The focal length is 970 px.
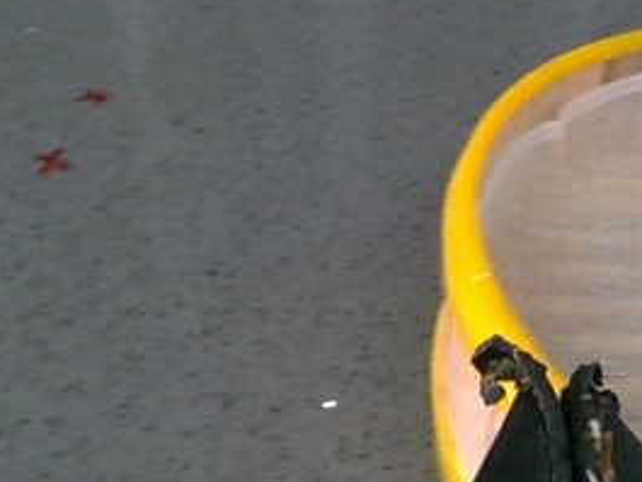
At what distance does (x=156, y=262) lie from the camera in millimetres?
310

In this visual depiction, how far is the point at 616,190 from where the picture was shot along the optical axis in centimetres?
27.4

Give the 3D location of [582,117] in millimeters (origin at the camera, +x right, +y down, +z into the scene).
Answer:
(77, -36, 275)

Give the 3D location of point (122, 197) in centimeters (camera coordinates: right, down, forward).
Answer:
(-6.6, -1.5, 34.0)

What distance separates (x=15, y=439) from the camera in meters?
0.25

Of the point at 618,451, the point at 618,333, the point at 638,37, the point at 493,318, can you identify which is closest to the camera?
the point at 618,451

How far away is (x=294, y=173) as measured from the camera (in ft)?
1.15

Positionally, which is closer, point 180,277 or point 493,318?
point 493,318

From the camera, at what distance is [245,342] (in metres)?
0.28

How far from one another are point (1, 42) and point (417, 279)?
243 mm

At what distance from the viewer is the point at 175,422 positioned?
254 mm

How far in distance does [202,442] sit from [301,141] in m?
0.15

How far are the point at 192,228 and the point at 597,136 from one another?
0.13m

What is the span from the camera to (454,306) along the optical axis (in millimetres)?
197

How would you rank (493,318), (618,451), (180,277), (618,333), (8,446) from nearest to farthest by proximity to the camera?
(618,451), (493,318), (618,333), (8,446), (180,277)

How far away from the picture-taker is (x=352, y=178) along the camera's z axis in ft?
1.13

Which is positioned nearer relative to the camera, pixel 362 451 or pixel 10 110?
pixel 362 451

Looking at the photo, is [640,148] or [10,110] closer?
[640,148]

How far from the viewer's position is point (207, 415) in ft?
0.84

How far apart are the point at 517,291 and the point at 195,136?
17.5 cm

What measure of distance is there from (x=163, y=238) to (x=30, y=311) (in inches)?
1.86

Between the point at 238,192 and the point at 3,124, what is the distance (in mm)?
104

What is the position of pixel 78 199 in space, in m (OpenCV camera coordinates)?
(-0.080, -0.014, 0.339)
